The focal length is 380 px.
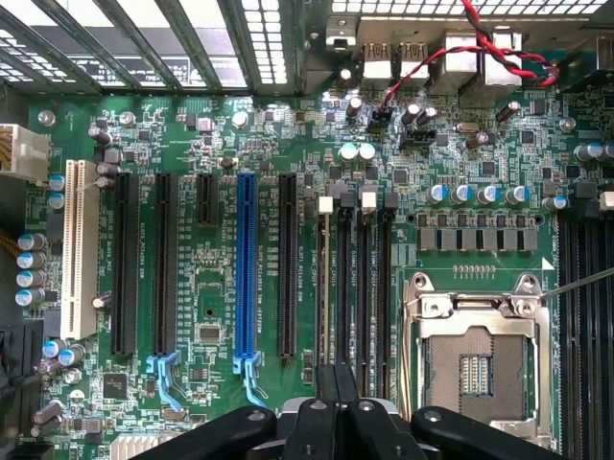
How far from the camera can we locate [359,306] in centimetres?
19.1

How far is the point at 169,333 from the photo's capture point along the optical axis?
0.189m

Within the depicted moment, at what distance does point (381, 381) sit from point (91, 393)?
0.147m

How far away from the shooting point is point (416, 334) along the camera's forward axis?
190mm

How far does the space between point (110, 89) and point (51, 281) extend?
0.103m

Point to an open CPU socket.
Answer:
(476, 365)

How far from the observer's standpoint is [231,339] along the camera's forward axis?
7.55 inches

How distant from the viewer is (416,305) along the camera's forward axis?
0.191 m

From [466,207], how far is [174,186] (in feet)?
0.496

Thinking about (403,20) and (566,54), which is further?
(566,54)

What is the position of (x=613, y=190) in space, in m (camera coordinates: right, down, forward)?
(0.160, -0.023, 0.194)

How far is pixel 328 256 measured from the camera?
0.631 ft

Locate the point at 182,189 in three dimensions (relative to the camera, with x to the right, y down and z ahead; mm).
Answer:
(-64, -23, 195)

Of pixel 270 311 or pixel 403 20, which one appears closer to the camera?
pixel 403 20

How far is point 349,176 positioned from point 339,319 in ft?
0.241

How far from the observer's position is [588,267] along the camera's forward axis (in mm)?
191

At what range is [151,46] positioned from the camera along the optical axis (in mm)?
152
